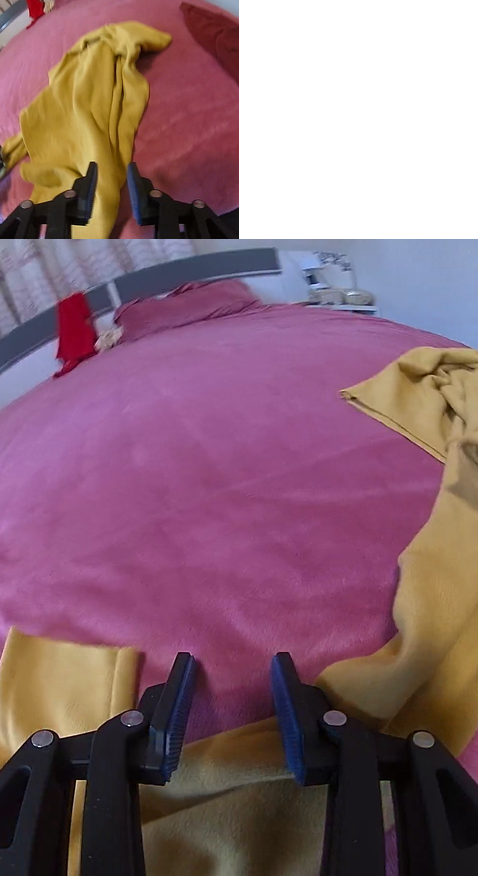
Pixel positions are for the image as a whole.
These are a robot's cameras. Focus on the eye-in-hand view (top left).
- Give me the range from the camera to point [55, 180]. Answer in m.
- Maybe 0.152 m.
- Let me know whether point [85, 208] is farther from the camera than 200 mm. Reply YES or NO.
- NO.
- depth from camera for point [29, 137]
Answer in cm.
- Around 18.0 cm.
